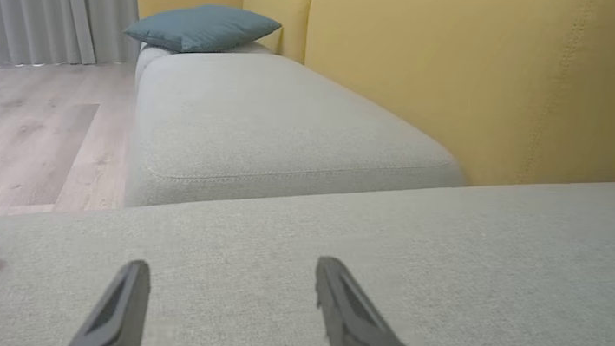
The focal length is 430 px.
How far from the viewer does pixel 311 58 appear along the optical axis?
1617 mm

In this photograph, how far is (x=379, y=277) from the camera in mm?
333

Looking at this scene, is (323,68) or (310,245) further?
(323,68)

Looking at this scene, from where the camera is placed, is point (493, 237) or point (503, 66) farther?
point (503, 66)

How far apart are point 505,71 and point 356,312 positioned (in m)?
0.76

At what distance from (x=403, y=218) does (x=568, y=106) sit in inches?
16.07

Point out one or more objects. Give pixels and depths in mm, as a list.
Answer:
- teal pillow [199, 25]: 1669 mm

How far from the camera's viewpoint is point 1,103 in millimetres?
2139

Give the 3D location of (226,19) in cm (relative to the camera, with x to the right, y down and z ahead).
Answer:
(-32.5, -60.7, 175.3)

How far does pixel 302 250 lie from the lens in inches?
14.34

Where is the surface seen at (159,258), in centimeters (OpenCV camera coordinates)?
(-12.3, 7.1, 33.4)

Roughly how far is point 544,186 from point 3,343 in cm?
60.5

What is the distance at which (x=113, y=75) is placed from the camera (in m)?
2.98

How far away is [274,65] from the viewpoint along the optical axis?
1370 millimetres

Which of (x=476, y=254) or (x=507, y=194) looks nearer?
(x=476, y=254)

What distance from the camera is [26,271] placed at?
0.989 ft

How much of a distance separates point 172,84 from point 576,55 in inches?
31.50

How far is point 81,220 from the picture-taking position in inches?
15.67
